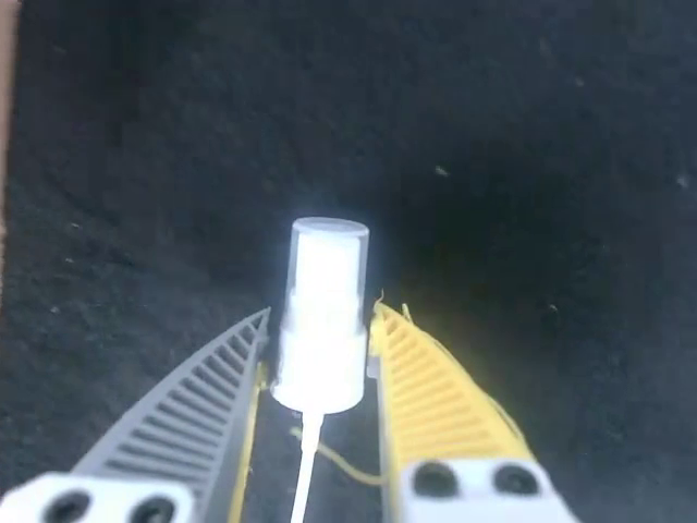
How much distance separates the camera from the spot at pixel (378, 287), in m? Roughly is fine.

0.13

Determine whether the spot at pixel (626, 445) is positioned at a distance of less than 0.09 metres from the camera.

no

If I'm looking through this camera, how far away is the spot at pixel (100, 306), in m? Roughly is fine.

0.14

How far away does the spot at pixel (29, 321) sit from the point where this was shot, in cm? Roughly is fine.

14

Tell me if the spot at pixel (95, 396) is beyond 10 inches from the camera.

no

